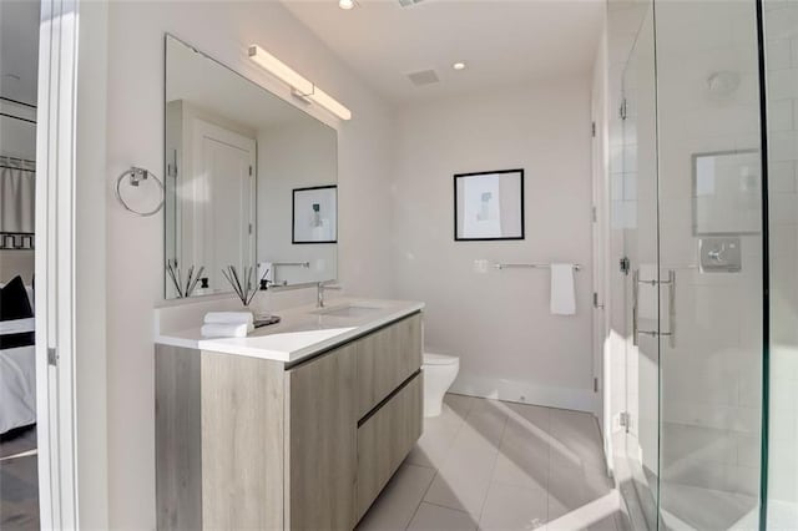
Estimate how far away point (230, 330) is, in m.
1.31
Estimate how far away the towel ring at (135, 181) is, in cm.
129.5
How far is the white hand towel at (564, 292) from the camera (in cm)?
275.8
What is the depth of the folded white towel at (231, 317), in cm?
134.0
